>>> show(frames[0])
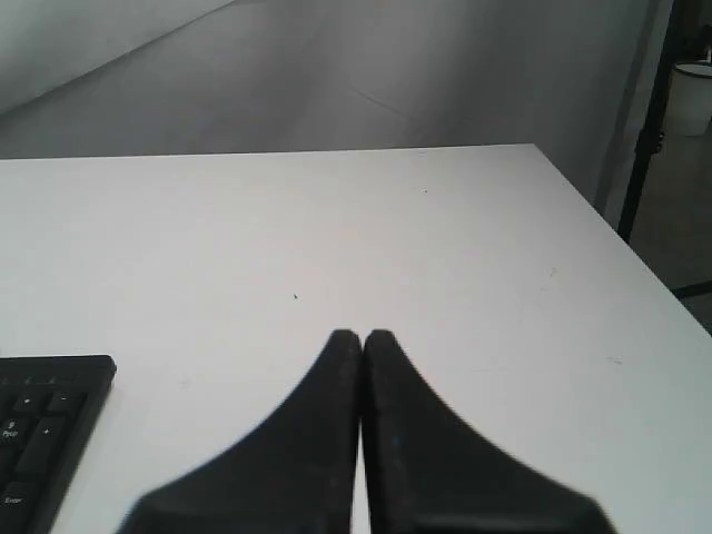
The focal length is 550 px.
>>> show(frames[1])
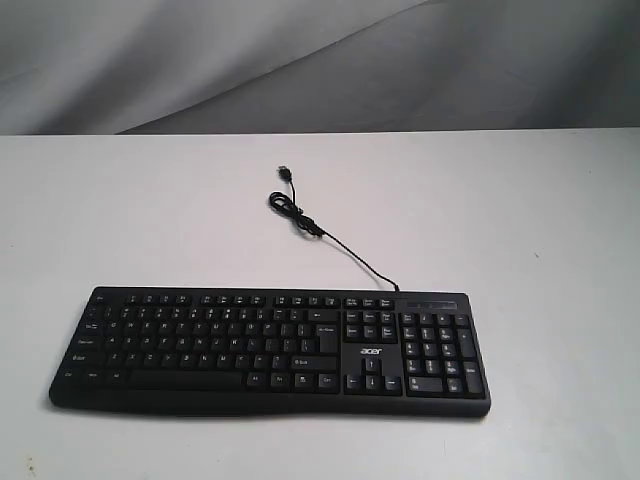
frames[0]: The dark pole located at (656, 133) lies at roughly 90.3 cm from the camera.
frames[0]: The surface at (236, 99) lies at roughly 86.3 cm from the camera.
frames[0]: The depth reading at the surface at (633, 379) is 36.6 cm.
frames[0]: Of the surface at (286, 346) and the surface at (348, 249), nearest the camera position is the surface at (286, 346).
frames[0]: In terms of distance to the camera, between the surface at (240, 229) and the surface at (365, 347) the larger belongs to the surface at (240, 229).
